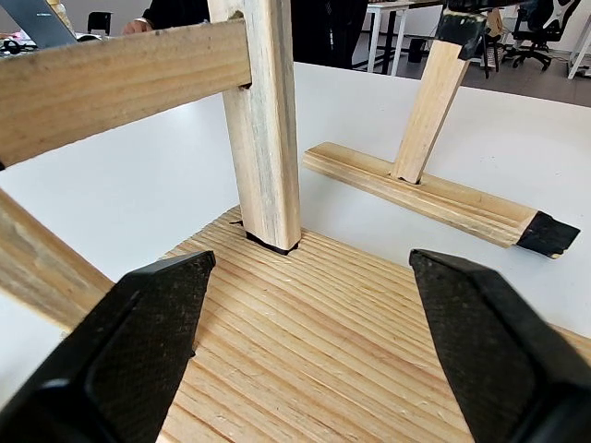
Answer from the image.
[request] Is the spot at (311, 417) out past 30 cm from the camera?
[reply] no
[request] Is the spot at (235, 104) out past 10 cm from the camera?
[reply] yes
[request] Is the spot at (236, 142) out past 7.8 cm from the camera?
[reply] yes
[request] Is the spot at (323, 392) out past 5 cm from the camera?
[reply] yes
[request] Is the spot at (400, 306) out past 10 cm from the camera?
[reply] yes
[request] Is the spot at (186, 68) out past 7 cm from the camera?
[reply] yes
